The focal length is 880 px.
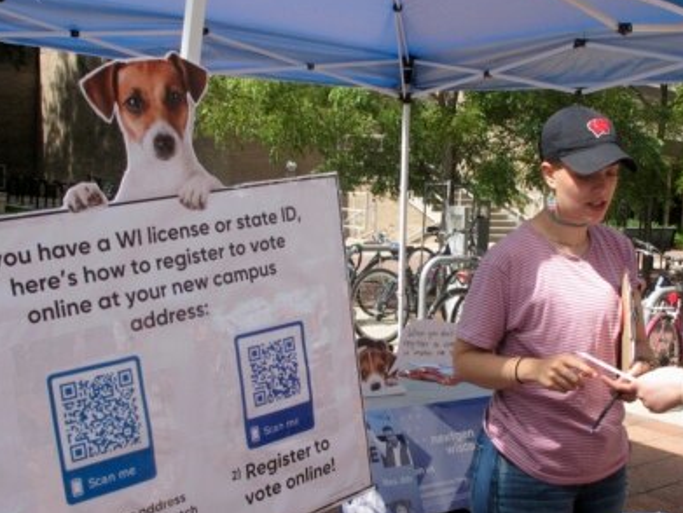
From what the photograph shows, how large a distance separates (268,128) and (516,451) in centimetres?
944

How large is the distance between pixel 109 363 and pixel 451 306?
304 inches

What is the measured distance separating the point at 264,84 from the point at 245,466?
9.45m

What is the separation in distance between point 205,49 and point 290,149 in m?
6.21

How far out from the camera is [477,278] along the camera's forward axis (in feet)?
7.28

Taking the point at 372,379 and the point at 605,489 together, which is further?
the point at 372,379

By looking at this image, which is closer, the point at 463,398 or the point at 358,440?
the point at 358,440

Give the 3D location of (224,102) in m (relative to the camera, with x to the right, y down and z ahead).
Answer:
(-1.49, -1.98, 11.55)

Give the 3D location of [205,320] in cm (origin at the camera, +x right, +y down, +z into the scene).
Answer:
(-29, 14, 194)

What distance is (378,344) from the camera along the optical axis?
13.3 feet

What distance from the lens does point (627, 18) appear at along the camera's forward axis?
12.7ft

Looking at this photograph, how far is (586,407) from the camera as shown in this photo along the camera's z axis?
83.9 inches

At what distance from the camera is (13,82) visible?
30323 millimetres

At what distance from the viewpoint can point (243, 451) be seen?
6.60 feet

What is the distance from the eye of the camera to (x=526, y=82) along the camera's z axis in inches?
218

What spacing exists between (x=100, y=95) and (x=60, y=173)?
28485 millimetres

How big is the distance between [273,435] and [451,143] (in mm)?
9027

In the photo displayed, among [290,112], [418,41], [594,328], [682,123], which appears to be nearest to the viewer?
[594,328]

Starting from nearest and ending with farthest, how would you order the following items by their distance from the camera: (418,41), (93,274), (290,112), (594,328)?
(93,274), (594,328), (418,41), (290,112)

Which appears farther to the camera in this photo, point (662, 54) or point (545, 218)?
point (662, 54)

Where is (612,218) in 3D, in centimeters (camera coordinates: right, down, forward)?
(435, -61, 1381)

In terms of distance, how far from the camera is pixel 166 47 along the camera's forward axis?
566 cm

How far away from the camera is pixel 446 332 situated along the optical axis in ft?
14.5
